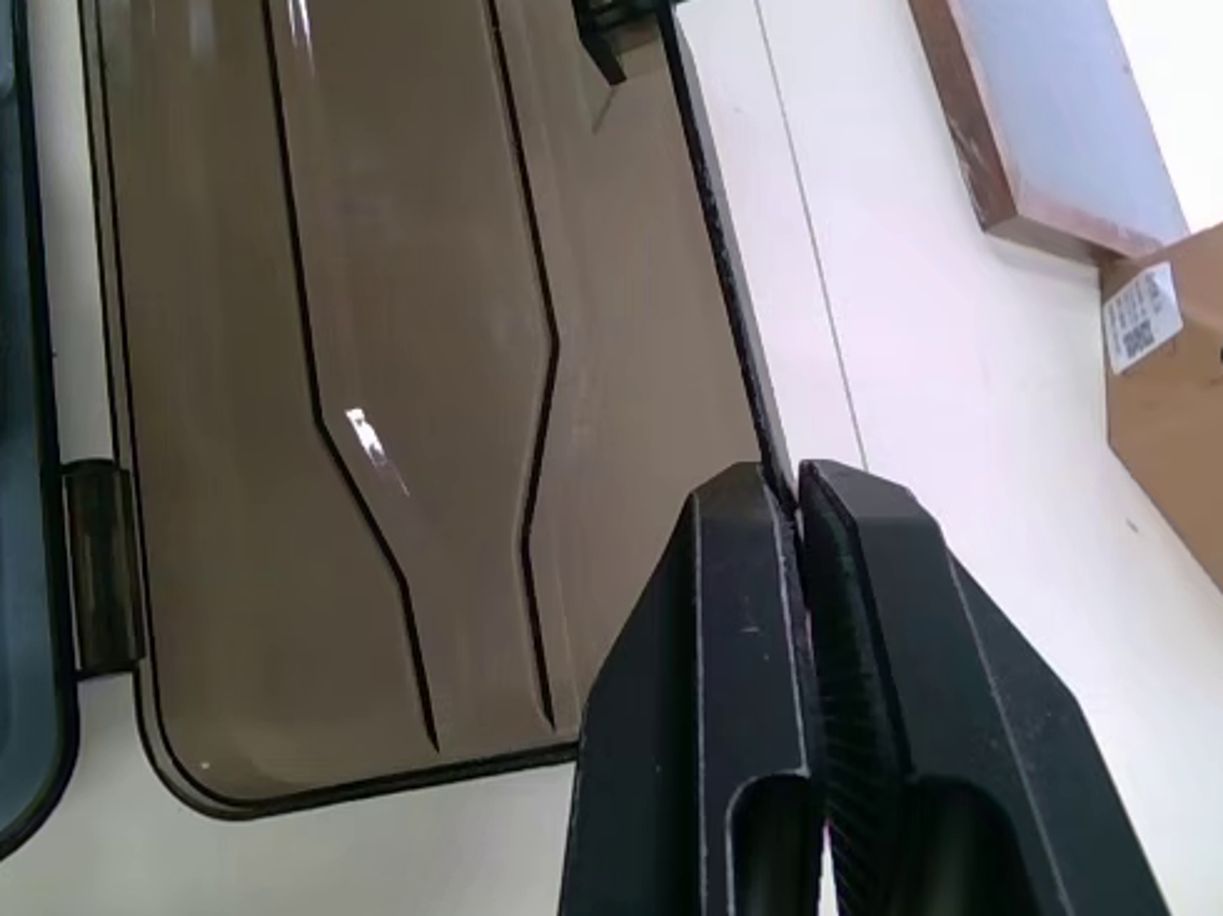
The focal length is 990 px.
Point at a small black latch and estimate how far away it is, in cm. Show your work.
Pixel: (98, 512)
Opposite edges: (95, 459), (111, 671)
Size in pixels = √((111 - 95)² + (671 - 459)²) = 213 px
Real size ≈ 2.8 cm
Depth = focal length × real size / size in pixels = 990 × 2.8 / 213 = 13.0 cm
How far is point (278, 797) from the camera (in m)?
0.119
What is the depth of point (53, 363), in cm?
12.8
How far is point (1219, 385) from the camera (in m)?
0.401
